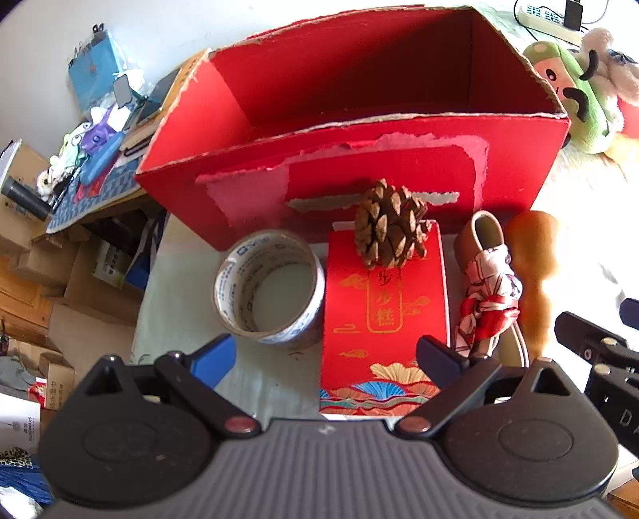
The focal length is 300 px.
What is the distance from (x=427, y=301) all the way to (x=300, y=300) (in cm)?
11.3

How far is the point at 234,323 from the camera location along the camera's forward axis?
0.689ft

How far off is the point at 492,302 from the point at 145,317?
34.0 cm

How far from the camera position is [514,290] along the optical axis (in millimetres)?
169

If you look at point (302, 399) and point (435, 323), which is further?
point (302, 399)

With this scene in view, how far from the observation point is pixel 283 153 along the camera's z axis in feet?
0.554

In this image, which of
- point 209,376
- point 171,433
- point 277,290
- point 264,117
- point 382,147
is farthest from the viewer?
point 264,117

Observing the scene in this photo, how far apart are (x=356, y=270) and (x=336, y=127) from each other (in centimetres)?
9.5

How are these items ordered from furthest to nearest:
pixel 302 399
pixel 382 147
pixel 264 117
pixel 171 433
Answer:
pixel 264 117 > pixel 302 399 > pixel 382 147 > pixel 171 433

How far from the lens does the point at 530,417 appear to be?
0.053 metres

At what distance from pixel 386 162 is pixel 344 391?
0.142m

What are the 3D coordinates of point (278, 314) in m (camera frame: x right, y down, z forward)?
(-0.045, 0.043, 0.253)

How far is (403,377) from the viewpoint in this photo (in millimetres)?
167

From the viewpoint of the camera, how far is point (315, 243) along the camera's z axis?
267mm

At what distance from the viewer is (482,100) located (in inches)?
10.16

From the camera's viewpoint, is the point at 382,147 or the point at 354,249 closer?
the point at 382,147

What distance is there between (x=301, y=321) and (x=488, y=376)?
134 millimetres

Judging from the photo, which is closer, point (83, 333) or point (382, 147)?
point (382, 147)

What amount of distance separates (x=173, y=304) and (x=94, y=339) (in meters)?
1.466

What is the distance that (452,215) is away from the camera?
0.703 feet

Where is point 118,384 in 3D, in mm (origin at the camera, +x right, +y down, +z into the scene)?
(-65, 37, 69)

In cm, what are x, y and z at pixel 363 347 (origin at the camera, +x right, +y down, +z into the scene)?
(2.1, 5.1, 18.1)

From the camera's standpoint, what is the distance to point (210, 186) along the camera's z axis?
199mm
